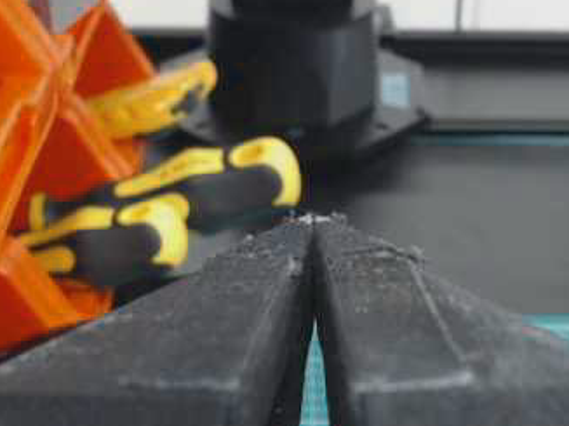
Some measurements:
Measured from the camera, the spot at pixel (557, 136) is 0.782m away.
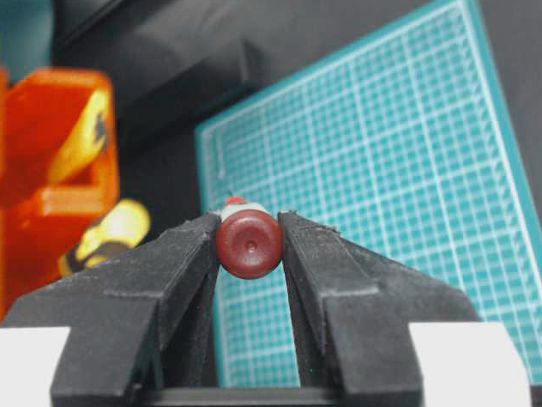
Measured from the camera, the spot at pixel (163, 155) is 0.620m away.
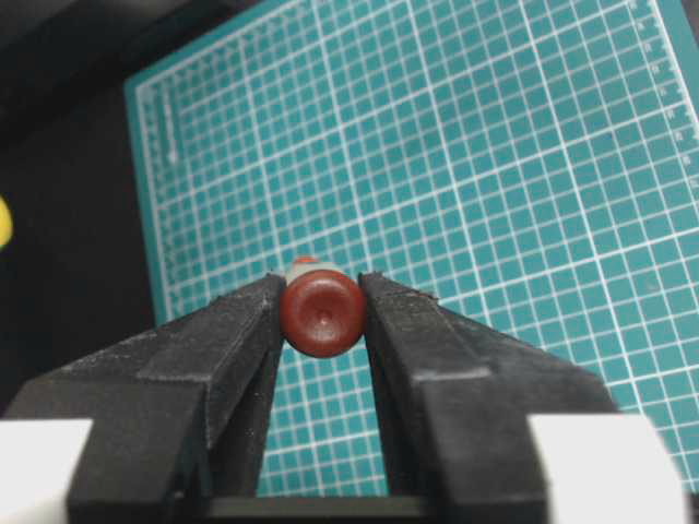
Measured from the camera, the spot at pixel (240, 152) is 0.405m away.
